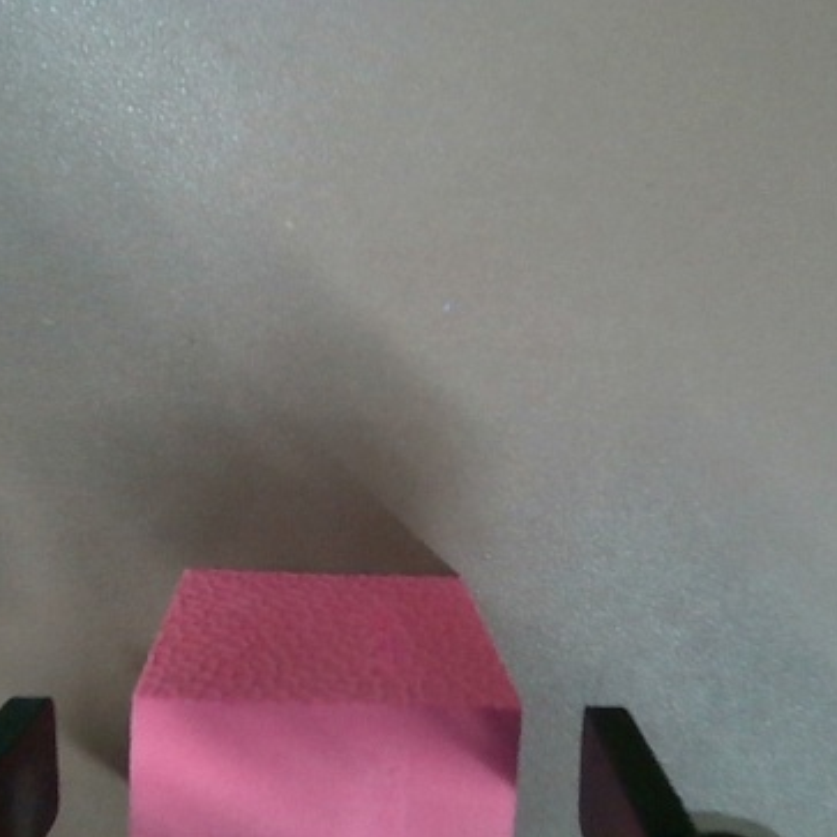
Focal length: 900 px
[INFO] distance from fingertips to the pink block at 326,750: 3.0 cm
